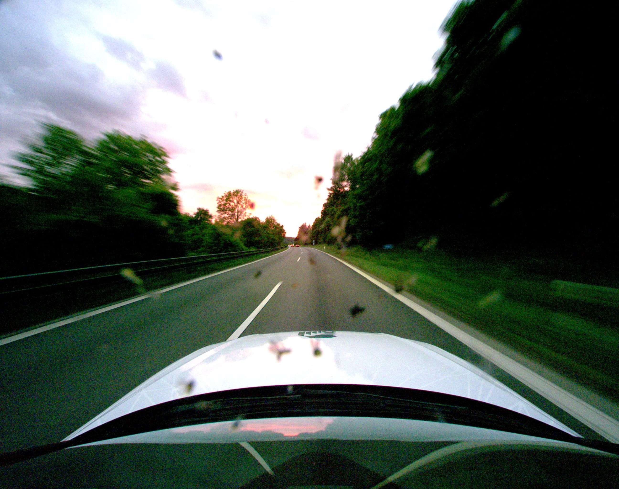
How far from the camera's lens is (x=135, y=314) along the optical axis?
519 centimetres

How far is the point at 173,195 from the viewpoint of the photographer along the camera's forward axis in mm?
17580

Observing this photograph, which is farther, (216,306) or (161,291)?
(161,291)

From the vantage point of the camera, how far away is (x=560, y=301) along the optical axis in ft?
15.6

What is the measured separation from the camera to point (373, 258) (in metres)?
18.7

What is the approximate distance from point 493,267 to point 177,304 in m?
10.3

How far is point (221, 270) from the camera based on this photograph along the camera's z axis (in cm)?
1380

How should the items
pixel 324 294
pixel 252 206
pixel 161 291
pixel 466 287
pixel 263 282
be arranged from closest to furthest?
pixel 466 287
pixel 324 294
pixel 161 291
pixel 263 282
pixel 252 206

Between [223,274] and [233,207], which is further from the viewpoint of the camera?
[233,207]

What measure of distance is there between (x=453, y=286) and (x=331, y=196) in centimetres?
4051

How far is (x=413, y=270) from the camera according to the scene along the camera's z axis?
390 inches

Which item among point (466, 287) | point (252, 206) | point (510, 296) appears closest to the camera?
point (510, 296)

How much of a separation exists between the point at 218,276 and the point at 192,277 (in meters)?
1.14

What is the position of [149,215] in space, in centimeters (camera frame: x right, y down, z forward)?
(-927, -155, 1304)

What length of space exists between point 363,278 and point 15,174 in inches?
1002

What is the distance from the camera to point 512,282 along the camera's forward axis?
5.44m

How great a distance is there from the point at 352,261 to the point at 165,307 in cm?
1413

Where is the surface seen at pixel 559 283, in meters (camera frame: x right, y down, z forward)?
(5.44, 0.88, 5.14)

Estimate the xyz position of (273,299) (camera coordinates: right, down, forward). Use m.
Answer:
(-1.11, 1.52, 6.37)

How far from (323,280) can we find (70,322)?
7300 millimetres

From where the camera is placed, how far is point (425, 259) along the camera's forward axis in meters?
12.8

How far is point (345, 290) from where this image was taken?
290 inches

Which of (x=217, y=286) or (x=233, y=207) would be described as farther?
(x=233, y=207)
